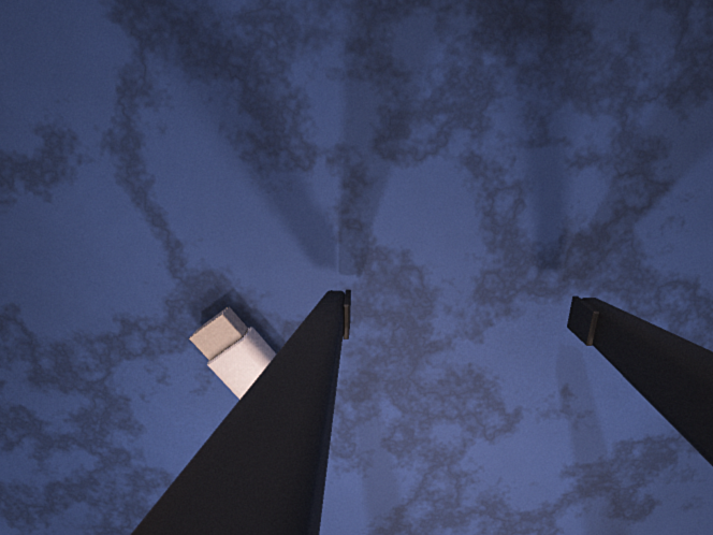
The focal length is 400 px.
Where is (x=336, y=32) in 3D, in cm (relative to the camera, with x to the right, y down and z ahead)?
(-0.6, -7.7, 13.0)

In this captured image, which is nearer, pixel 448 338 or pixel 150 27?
pixel 150 27

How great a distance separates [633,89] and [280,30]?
0.121 metres

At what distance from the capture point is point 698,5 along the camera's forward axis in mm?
126

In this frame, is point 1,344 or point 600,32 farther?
point 1,344

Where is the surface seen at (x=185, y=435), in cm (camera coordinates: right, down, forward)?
(-7.4, 7.2, 17.5)

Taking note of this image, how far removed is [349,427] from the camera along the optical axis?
17.3 centimetres

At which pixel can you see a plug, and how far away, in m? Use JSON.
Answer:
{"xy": [233, 350], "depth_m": 0.149}

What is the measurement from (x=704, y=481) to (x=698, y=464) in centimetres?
1.1

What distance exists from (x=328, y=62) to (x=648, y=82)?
0.109 meters

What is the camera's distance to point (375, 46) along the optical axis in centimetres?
13.1

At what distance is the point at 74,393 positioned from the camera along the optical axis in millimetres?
170

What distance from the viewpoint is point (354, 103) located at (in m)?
0.136

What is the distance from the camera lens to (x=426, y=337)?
6.31 inches

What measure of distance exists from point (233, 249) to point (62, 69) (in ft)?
0.266

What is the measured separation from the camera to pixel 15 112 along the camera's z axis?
13.9cm

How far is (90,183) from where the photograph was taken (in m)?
0.145
